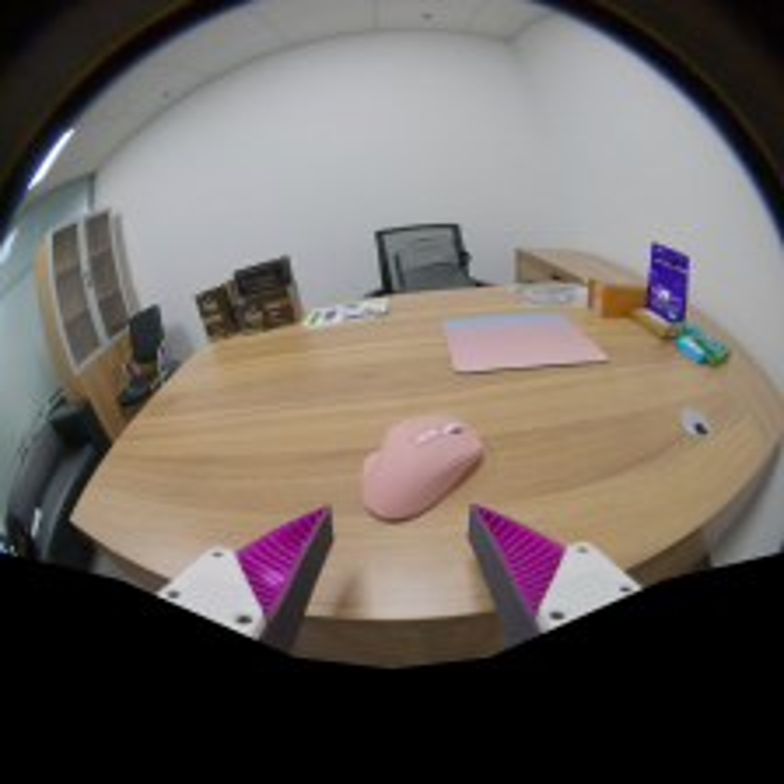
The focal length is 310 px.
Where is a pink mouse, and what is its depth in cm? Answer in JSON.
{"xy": [421, 467], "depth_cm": 24.4}
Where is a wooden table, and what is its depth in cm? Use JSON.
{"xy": [246, 421], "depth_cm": 39.1}
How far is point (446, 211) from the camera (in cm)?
158.2
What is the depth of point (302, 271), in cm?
178.7
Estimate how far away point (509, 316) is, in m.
0.572
